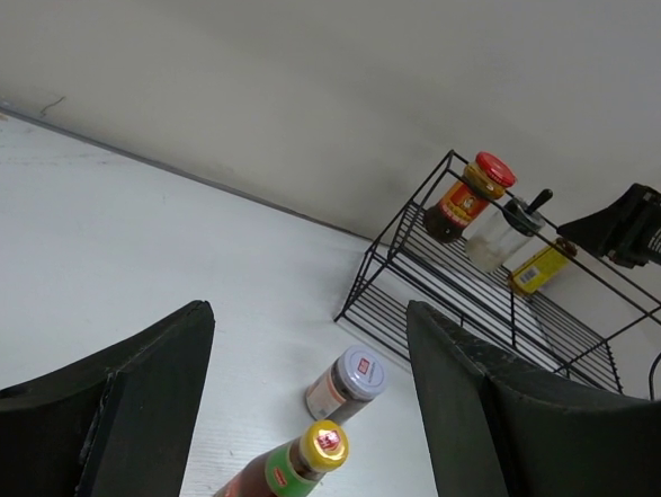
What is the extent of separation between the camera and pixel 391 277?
2.607ft

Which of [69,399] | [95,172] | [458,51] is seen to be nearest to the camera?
[69,399]

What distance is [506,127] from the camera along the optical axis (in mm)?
754

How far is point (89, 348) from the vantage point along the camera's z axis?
0.440 meters

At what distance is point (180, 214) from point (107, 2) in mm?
274

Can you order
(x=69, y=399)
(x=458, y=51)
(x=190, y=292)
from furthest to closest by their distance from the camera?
(x=458, y=51) > (x=190, y=292) > (x=69, y=399)

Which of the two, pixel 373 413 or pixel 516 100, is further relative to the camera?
pixel 516 100

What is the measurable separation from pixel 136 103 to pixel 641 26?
0.748m

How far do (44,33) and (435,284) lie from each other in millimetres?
717

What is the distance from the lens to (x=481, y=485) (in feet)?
0.256

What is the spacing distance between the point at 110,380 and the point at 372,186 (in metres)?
0.744

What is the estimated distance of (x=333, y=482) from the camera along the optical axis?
47.8cm

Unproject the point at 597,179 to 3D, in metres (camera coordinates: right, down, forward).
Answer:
(0.527, -0.135, 0.870)

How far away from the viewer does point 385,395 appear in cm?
60.3

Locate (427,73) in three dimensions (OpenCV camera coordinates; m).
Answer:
(0.145, -0.261, 0.665)

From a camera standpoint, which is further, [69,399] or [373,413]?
[373,413]

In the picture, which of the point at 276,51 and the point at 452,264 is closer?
the point at 276,51

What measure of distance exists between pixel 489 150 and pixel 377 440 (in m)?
0.525

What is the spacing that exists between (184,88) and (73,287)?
31.8cm

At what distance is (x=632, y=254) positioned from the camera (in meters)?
0.491

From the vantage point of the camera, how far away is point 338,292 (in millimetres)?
696

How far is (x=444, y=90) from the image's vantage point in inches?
27.12

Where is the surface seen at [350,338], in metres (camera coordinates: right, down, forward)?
(0.030, 0.132, 0.641)
